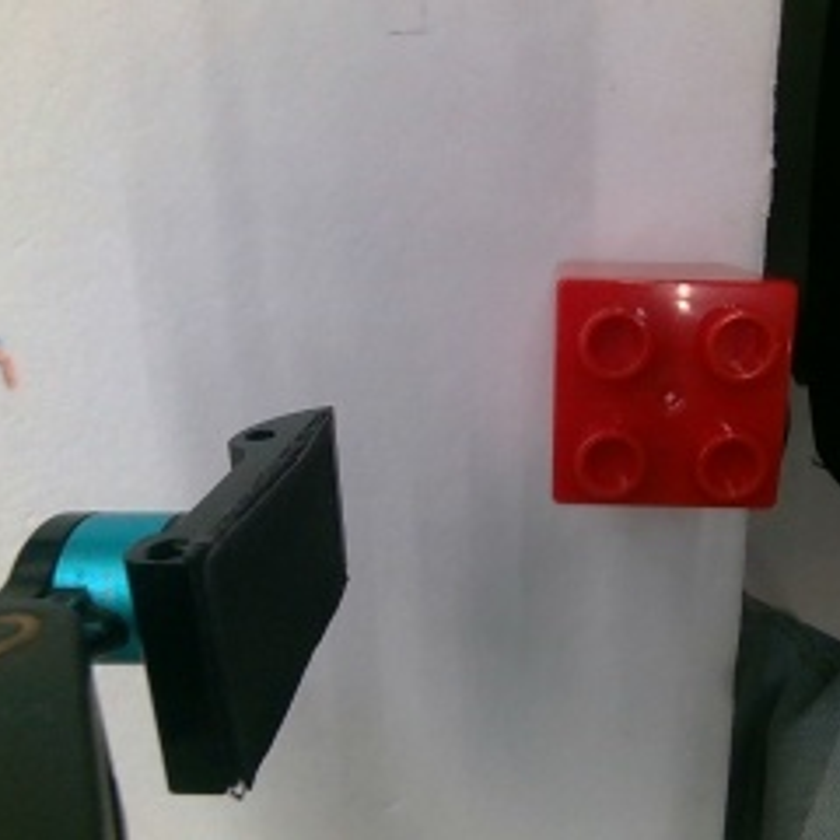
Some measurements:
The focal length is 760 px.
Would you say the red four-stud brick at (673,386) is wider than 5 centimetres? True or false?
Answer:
false
